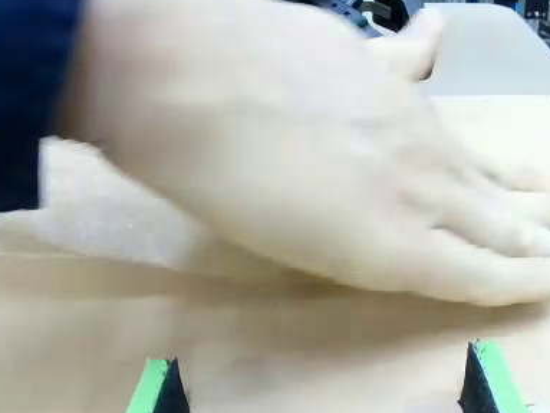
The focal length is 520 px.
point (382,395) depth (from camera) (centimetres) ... 14.2
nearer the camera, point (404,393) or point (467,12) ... point (404,393)
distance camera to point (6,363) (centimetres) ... 16.0
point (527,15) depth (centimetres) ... 143.2
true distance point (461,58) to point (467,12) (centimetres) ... 15.6
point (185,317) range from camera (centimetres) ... 17.1
